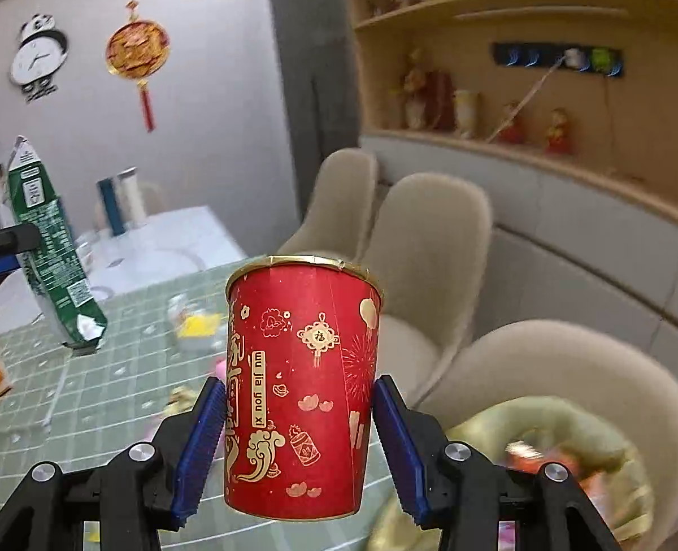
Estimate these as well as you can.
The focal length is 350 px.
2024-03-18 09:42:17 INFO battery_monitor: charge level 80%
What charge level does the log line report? 80%
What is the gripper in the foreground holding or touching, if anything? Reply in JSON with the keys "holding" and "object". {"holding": true, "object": "red paper cup with gold designs"}
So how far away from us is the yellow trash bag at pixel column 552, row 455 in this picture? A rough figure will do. 26 centimetres
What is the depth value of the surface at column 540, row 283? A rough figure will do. 82 centimetres
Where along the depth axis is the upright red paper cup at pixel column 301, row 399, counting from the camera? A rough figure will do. 10 centimetres
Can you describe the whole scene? The room has a table with a green checked cover, beige upholstered chairs, and a wooden shelf niche above pale cabinets on the right. A panda clock and a round red and gold ornament hang on the wall at the left, above a white table. In the foreground, two dark gripper fingers hold a red cup, and a bin with a yellowish liner stands at the lower right.
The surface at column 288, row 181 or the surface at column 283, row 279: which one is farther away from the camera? The surface at column 288, row 181
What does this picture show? A robot gripper holds a red paper cup with gold designs in a room with a table covered in a green checked cloth and several beige chairs.
